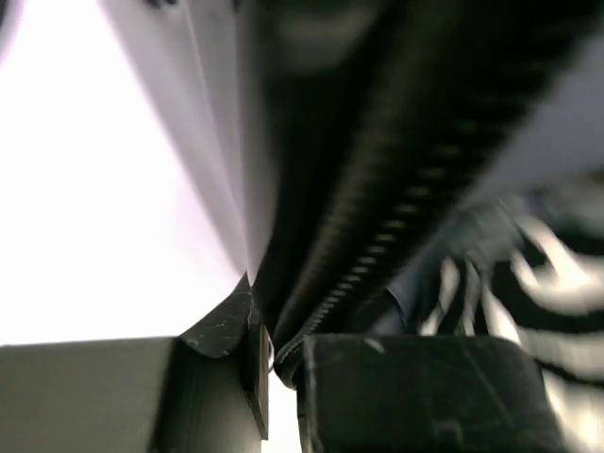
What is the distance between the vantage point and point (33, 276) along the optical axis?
36.3cm

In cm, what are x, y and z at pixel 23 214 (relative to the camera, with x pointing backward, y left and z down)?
(-33.6, 25.9, -1.6)

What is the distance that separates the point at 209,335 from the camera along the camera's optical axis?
8.0 cm

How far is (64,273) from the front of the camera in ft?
1.244

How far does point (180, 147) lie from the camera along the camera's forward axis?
15.09 inches

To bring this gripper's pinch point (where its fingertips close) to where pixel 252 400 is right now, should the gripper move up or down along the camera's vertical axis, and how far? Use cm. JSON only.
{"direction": "down", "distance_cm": 2.0}

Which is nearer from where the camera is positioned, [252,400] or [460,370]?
[460,370]

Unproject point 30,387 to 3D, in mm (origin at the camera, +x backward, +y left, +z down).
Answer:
(-32, 24, 14)

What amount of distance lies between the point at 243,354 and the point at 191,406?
2.4 cm

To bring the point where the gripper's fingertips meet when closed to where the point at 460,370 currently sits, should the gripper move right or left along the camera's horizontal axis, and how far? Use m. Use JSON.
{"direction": "right", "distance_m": 0.020}

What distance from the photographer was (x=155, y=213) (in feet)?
1.327

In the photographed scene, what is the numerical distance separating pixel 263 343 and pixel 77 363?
6.6cm

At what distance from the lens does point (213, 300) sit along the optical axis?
506 mm

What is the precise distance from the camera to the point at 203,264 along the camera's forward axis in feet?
1.543

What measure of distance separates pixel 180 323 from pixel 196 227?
141 mm

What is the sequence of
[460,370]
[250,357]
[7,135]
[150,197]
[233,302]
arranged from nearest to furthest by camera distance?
[460,370], [250,357], [233,302], [7,135], [150,197]

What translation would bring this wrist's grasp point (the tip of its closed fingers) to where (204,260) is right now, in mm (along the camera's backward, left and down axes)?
(-319, 121, 19)

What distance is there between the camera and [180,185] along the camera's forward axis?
40.3 cm

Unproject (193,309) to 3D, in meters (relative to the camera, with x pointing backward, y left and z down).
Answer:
(-0.493, 0.148, 0.103)

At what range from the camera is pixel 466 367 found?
0.033m

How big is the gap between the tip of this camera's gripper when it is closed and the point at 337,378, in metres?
0.112

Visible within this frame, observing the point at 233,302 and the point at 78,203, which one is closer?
the point at 233,302

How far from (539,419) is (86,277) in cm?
44.6

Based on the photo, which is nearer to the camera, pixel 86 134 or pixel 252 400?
pixel 252 400

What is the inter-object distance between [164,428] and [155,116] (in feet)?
1.214

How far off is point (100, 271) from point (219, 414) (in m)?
0.400

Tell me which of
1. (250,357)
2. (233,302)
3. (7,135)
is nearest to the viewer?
(250,357)
